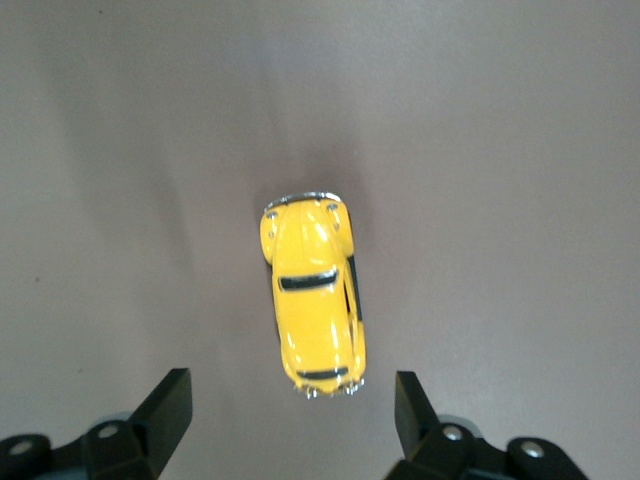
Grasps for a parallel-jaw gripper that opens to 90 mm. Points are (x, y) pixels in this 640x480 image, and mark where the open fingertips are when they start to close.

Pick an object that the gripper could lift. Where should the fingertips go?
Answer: [[262, 306], [374, 292]]

